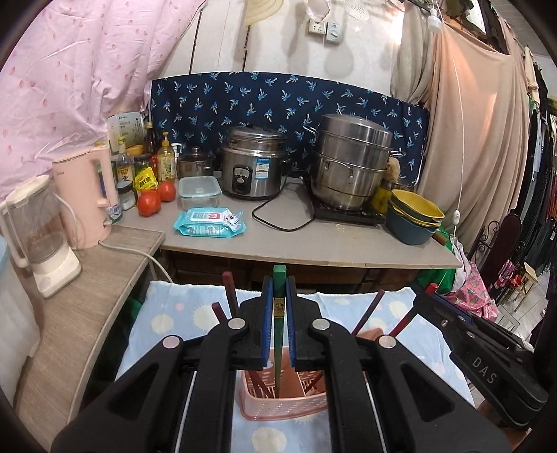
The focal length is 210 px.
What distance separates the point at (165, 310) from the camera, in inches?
14.2 inches

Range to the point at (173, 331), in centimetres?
32.4 centimetres

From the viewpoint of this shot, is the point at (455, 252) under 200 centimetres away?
Yes

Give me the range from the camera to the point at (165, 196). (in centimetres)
70.1 centimetres

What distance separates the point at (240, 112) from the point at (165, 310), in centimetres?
87.8 centimetres

